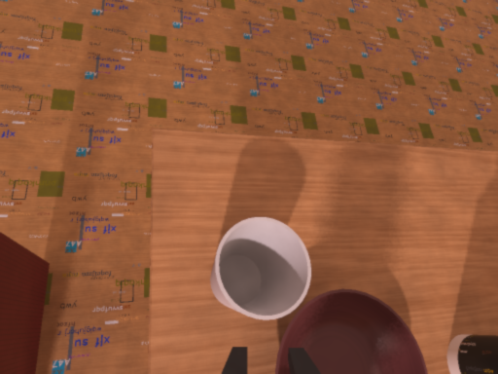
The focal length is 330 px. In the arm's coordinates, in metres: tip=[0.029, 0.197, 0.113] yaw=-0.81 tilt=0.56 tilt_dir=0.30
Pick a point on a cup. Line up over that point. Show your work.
Cup: pixel (261, 269)
Going straight down, the gripper lands at: (200, 337)
Gap right in the picture ≈ 0.059 m
Gap up in the picture ≈ 0.068 m
Picture right, in the arm's axes = (cos(yaw), sin(yaw)) = (cos(-0.81), sin(-0.81)) = (0.689, -0.724)
Picture up, in the arm's axes = (-sin(yaw), cos(yaw)) = (0.724, 0.689)
Move = gap right × picture right + gap up × picture up = 0.059 × (0.689, -0.724) + 0.068 × (0.724, 0.689) = (0.090, 0.004) m
New position = tip + move = (0.029, 0.197) + (0.090, 0.004) = (0.119, 0.201) m
Distance to move = √(0.090² + 0.004²) = 0.090 m
Lined up to begin with (within 0.02 m)? 0.090 ≥ 0.02, so no
